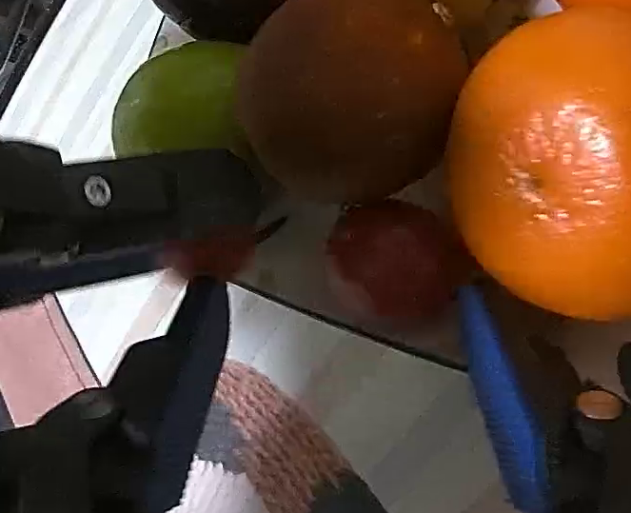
### Is the camera closer to pixel (x=216, y=470) than to pixel (x=3, y=347)? Write 1 for yes and 0 for no.
1

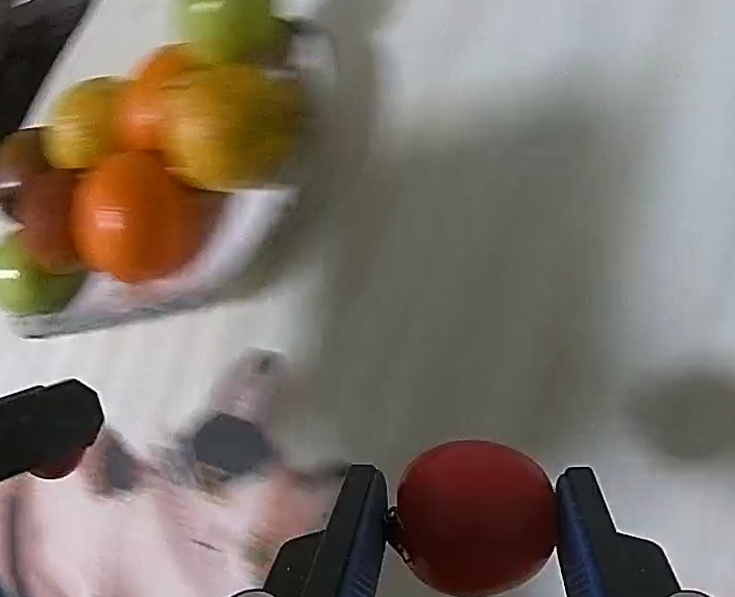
### Is the camera closer to pixel (x=519, y=218) than to pixel (x=579, y=521)? Write 1 for yes and 0 for no.
0

